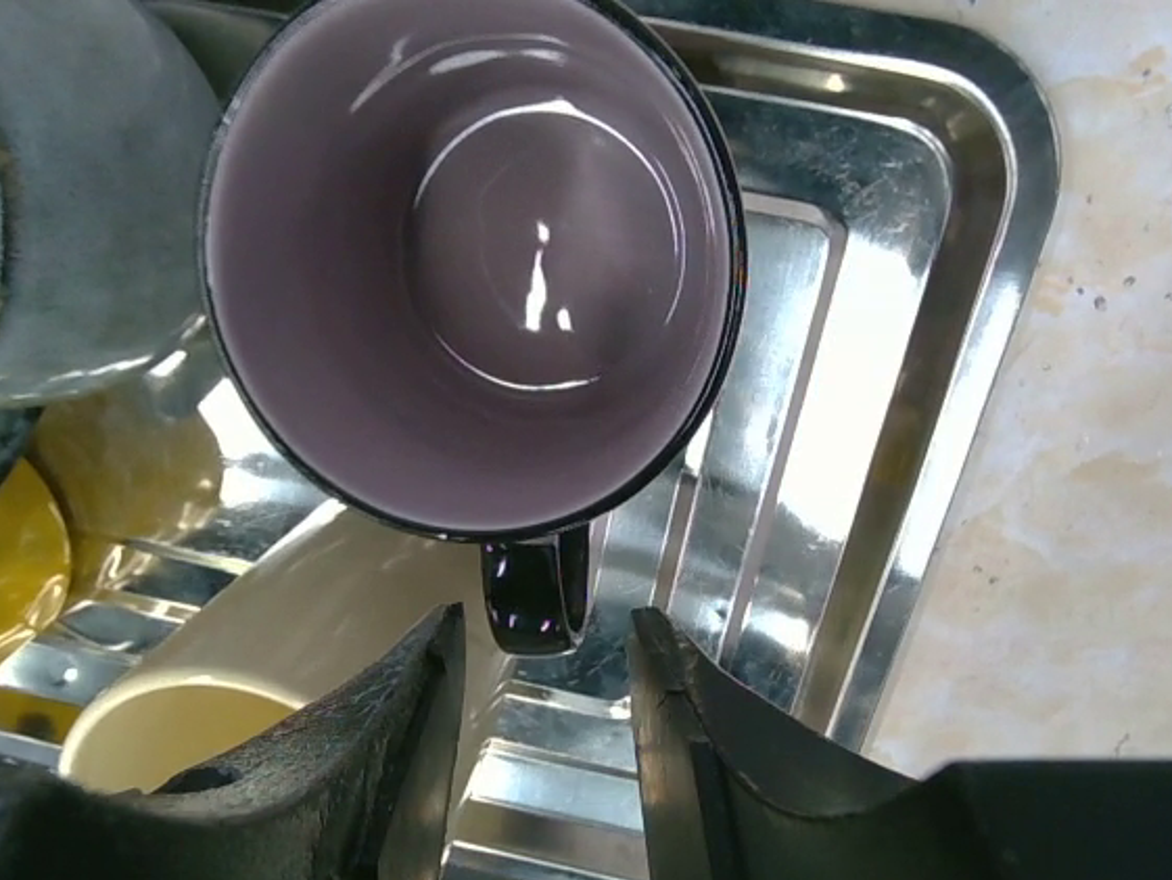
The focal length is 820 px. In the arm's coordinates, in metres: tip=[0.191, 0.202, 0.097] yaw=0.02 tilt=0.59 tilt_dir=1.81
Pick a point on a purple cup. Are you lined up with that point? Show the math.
Purple cup: at (374, 172)
Where the gripper would land: (556, 594)
Offset right in the image: about -0.038 m
Offset up in the image: about 0.079 m
Image right, in the arm's axes = (cos(yaw), sin(yaw)) = (cos(0.02), sin(0.02)) = (1.000, 0.020)
Image up, in the arm's axes = (-sin(yaw), cos(yaw)) = (-0.020, 1.000)
Move = offset right * image right + offset up * image up = -0.038 * (1.000, 0.020) + 0.079 * (-0.020, 1.000) = (-0.040, 0.078) m
Target = tip + move = (0.191, 0.202) + (-0.040, 0.078) = (0.151, 0.280) m
Length of the move = sqrt((-0.040)^2 + 0.078^2) = 0.088 m
Lined up (within 0.02 m)? 0.088 >= 0.02, so no
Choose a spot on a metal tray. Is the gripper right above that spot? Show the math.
Metal tray: at (891, 136)
Where the gripper would land: (556, 594)
Offset right in the image: about 0.067 m
Offset up in the image: about 0.091 m
Image right, in the arm's axes = (cos(yaw), sin(yaw)) = (cos(0.02), sin(0.02)) = (1.000, 0.020)
Image up, in the arm's axes = (-sin(yaw), cos(yaw)) = (-0.020, 1.000)
Move = offset right * image right + offset up * image up = 0.067 * (1.000, 0.020) + 0.091 * (-0.020, 1.000) = (0.065, 0.092) m
Target = tip + move = (0.191, 0.202) + (0.065, 0.092) = (0.256, 0.294) m
Length of the move = sqrt(0.065^2 + 0.092^2) = 0.113 m
Lined up (within 0.02 m)? 0.113 >= 0.02, so no
